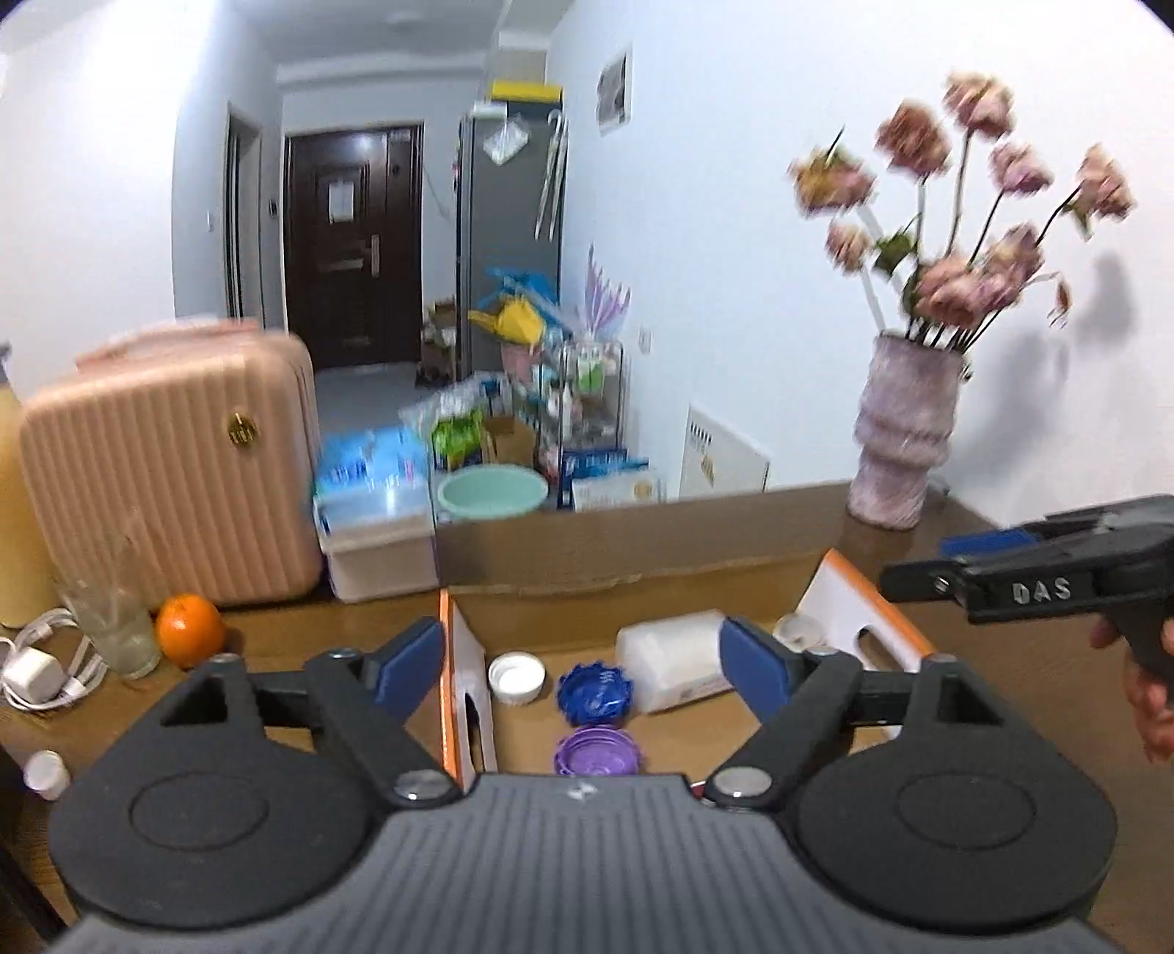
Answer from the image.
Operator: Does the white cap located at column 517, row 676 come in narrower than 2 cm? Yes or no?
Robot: no
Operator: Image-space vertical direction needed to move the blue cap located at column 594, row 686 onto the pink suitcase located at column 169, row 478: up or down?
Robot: up
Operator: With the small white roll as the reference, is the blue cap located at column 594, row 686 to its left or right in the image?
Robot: left
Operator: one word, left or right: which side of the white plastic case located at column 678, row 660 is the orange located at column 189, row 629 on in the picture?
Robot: left
